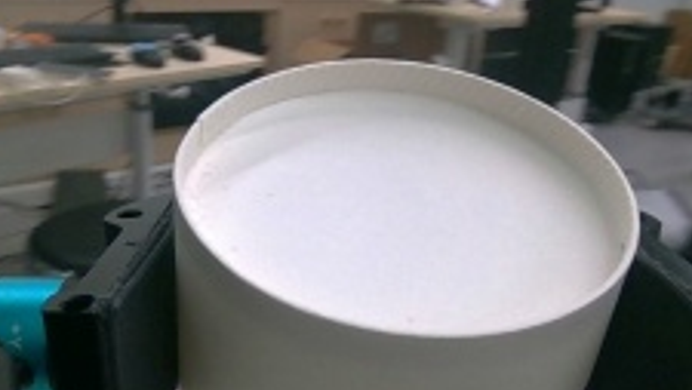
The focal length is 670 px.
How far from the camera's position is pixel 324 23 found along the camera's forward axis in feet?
10.18

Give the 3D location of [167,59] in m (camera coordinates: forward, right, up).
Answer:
(1.644, -0.440, 0.331)

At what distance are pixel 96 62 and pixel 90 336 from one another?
156.0 centimetres

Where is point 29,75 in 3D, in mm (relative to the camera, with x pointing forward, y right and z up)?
(1319, -634, 239)

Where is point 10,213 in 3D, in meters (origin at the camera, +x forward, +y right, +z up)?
(2.242, -1.156, -0.064)

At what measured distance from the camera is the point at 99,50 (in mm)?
1557

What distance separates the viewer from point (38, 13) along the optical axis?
217.8 cm

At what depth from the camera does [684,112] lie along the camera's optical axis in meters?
4.41

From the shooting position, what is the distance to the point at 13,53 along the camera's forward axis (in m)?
1.48

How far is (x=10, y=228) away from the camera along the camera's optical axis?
2146 millimetres

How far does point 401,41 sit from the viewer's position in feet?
9.03

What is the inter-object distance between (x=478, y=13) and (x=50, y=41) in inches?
52.34

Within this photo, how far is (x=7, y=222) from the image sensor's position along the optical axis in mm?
2175

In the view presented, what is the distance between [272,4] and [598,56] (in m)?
2.29

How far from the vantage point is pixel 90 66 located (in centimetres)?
148.6
